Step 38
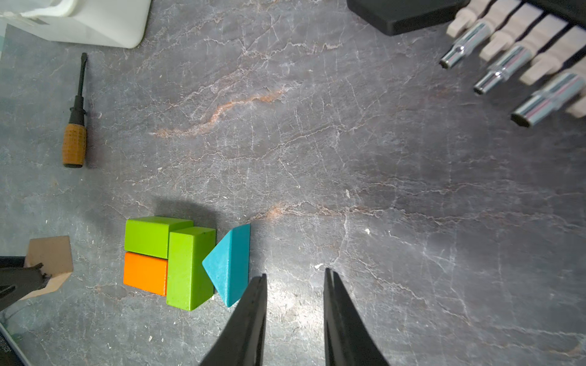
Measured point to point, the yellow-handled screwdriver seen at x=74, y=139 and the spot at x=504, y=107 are 18.1 inches apart.
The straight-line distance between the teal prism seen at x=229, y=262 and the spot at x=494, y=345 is 7.3 inches.
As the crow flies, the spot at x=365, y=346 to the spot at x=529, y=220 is 5.7 inches.
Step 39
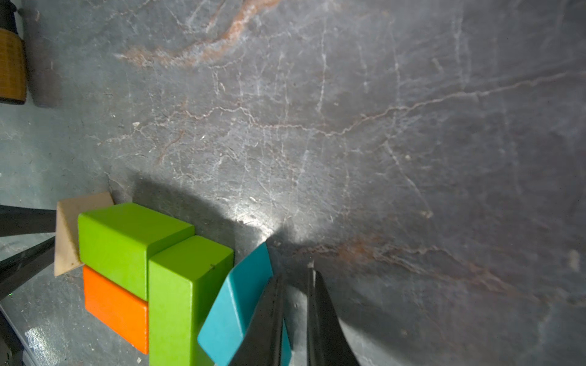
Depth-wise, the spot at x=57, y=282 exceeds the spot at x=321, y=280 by 4.9 inches.
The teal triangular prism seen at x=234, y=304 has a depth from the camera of 3.3 inches.
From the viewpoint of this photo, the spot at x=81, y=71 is 6.2 inches away.
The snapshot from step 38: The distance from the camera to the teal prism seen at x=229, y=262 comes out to 6.6 inches.
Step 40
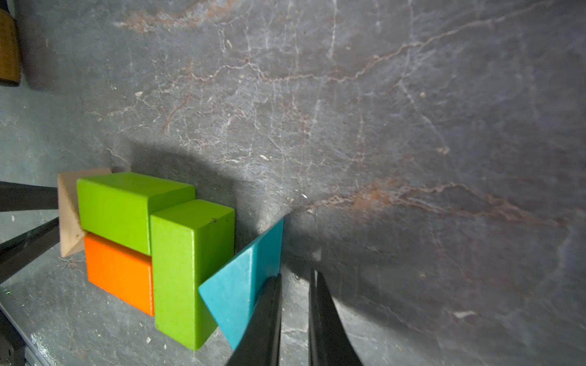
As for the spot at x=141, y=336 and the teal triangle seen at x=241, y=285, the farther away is the spot at x=141, y=336.
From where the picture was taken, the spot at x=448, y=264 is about 3.3 inches away.
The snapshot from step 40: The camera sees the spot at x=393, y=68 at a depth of 3.3 inches.
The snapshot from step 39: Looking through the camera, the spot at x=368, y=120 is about 3.3 inches away.
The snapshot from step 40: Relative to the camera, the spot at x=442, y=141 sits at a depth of 3.2 inches.
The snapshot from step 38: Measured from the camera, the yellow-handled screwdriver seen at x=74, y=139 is 11.1 inches away.
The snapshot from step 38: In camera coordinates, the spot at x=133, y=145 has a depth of 10.3 inches.
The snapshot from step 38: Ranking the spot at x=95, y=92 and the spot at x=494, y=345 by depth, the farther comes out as the spot at x=95, y=92.
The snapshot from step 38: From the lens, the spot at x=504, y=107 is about 5.3 inches away.
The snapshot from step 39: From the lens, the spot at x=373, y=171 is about 3.4 inches away.
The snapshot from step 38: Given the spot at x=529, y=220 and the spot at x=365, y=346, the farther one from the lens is the spot at x=529, y=220.
